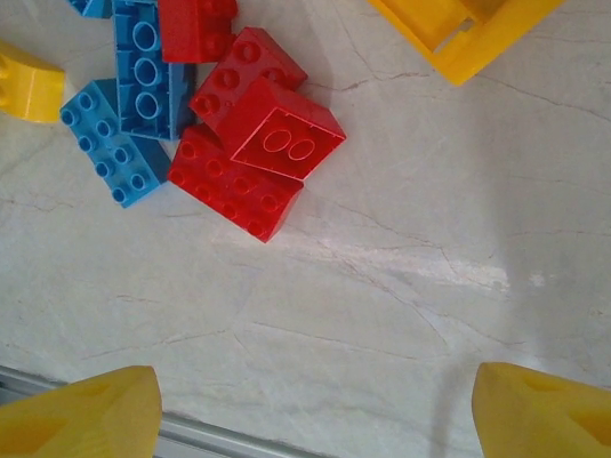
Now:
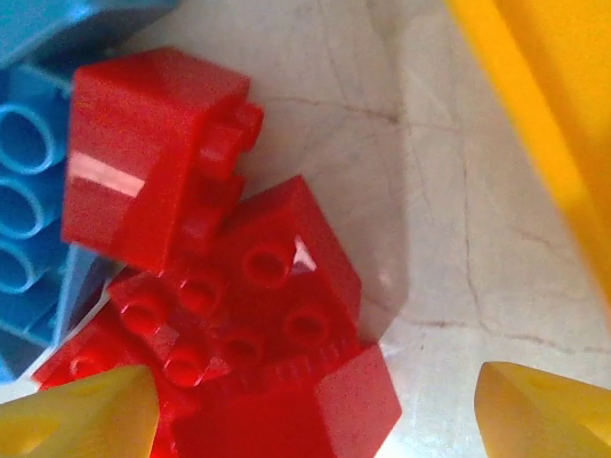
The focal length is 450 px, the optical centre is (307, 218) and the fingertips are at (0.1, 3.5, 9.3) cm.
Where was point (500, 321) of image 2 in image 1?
[383, 70]
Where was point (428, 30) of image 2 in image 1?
out of view
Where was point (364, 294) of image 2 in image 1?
[312, 82]
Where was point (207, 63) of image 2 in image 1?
out of view
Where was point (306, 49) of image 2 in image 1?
out of view
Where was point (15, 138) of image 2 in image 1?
[143, 37]
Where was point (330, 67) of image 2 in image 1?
out of view
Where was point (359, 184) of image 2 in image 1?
[288, 22]
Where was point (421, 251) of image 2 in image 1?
[328, 45]
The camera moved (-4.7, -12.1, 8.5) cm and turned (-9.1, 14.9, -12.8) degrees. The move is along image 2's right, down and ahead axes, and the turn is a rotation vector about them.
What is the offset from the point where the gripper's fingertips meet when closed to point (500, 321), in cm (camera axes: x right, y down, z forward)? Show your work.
In image 1: (383, 70)
Lens distortion: small
Without the rotation = (383, 70) rotated by (9.1, -14.9, 12.8) degrees = (308, -1)
Shift in y = -1 - 321 = -322 px
Pixels from centre = -1 - 218 = -219 px
Depth = (focal length · move down - pixels from centre · move ahead) / shift = (450 · (-12.1) - (-219) · 8.5) / (-322) = (-5445 - (-1861.5)) / (-322) = -3583.5 / (-322) = 11.1 cm
Right of the camera = (x - centre x) · depth / focal length = (500 - 307) · 11.1 / 450 = 4.8 cm
Down from the camera = (y - centre y) · depth / focal length = (321 - 218) · 11.1 / 450 = 2.5 cm
Offset = (right, down, depth) - fingertips = (4.8, 2.5, 11.1) - (0.1, 3.5, 9.3) = (4.7, -1.0, 1.8) cm
Is that point where the fingertips would close? no
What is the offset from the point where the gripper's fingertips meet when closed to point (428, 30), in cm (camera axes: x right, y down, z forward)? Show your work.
In image 1: out of view, so can't triangulate
Estimated depth ≈ 8.4 cm
Right of the camera = (x - centre x) · depth / focal length = (428 - 307) · 8.4 / 450 = 2.3 cm
Down from the camera = (y - centre y) · depth / focal length = (30 - 218) · 8.4 / 450 = -3.5 cm
Offset = (right, down, depth) - fingertips = (2.3, -3.5, 8.4) - (0.1, 3.5, 9.3) = (2.2, -7.0, -0.9) cm
Is that point where the fingertips would close? no
